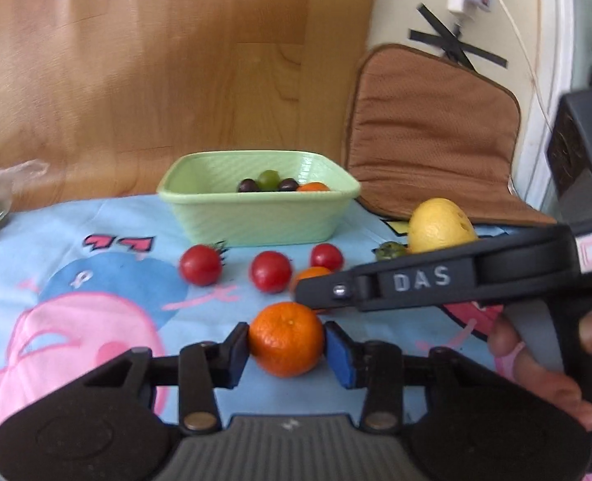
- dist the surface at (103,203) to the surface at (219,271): 23 centimetres.
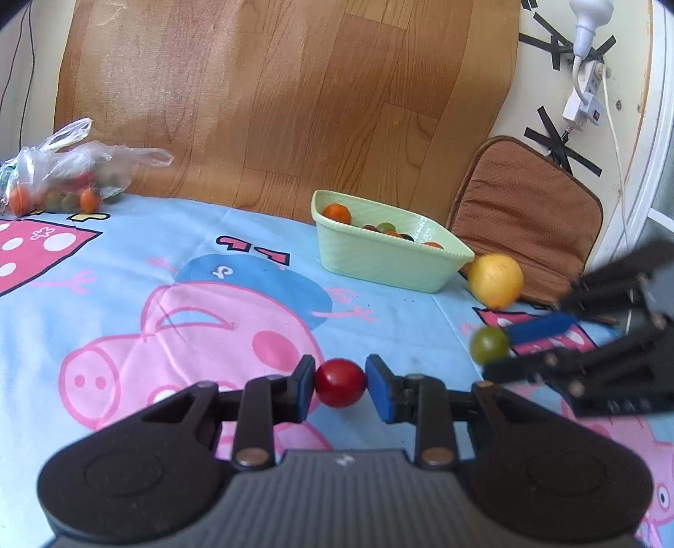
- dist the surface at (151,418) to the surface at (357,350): 16 centimetres.
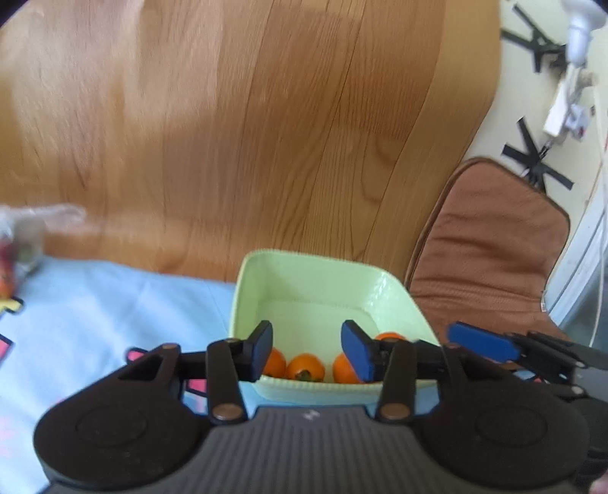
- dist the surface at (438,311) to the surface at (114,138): 46 centimetres.
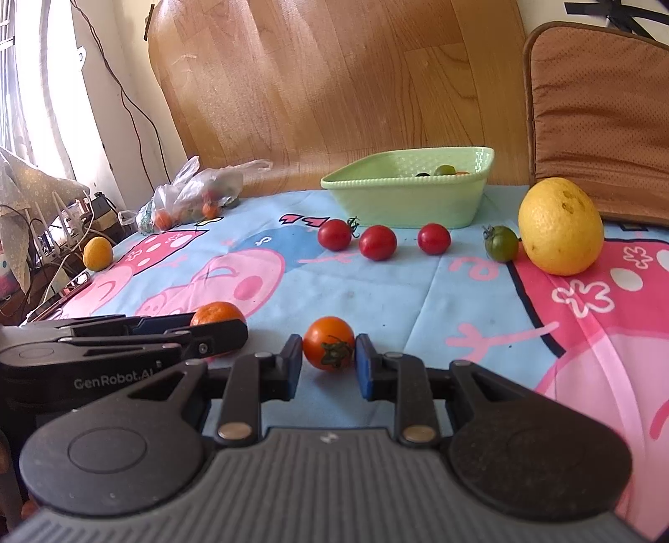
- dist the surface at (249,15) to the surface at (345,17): 20 centimetres.
